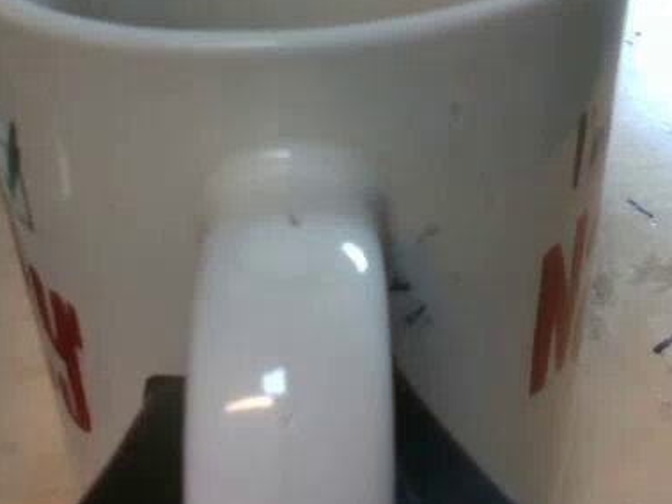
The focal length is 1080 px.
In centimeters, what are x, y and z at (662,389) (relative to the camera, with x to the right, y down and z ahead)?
(6.1, 2.6, 21.2)

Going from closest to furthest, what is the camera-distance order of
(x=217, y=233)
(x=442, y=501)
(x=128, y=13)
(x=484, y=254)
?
(x=442, y=501)
(x=217, y=233)
(x=484, y=254)
(x=128, y=13)

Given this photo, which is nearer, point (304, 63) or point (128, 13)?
point (304, 63)

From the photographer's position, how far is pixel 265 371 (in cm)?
8.6

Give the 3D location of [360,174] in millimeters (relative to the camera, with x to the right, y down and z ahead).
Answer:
(3, -8, 111)

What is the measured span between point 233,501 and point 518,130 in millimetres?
59

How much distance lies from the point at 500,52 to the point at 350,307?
37 millimetres

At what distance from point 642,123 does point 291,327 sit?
0.199 m

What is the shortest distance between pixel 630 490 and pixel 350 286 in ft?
0.392

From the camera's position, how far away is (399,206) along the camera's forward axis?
0.387 ft

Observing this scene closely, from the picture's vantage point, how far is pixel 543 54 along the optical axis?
0.118 m

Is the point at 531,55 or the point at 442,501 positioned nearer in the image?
the point at 442,501

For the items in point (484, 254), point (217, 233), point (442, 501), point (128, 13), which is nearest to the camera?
point (442, 501)

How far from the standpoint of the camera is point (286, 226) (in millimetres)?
100

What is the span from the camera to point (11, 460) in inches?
7.56

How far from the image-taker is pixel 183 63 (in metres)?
0.104

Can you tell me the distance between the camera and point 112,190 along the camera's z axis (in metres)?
0.115

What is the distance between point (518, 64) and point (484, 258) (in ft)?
0.080

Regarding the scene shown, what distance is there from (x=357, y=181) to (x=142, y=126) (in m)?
0.023

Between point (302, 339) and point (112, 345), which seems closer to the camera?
point (302, 339)

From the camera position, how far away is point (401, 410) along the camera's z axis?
95mm

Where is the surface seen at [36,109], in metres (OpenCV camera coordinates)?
(-0.033, -0.016, 0.116)

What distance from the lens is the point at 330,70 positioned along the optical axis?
0.106 m
